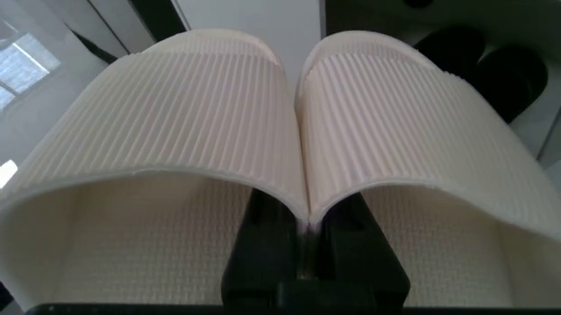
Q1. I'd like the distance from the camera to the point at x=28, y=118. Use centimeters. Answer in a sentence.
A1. Along the camera's viewing axis, the point at x=28, y=118 is 128.3 cm out.

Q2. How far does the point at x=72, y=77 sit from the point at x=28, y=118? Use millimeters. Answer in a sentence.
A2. From the point at x=28, y=118 to the point at x=72, y=77 it is 265 mm.

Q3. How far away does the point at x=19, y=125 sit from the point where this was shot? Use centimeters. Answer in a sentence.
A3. From the viewpoint of this photo, the point at x=19, y=125 is 124.7 cm away.

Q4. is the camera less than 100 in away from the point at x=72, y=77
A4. Yes

